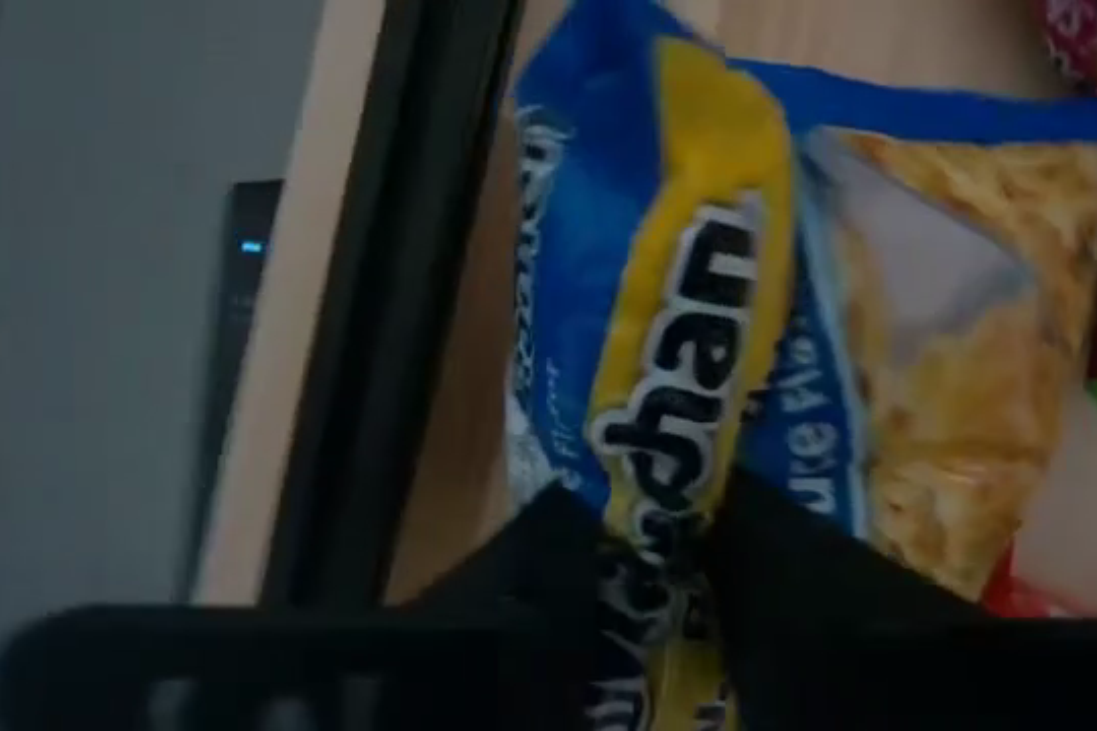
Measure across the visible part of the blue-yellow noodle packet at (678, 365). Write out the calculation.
Physical size ≈ 3.2 cm
Endpoints: (513, 362), (771, 367)
Size in the image = sqrt((771 - 513)^2 + (367 - 362)^2) = 258 px
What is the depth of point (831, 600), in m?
0.06
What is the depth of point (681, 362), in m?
0.07
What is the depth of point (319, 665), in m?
0.03
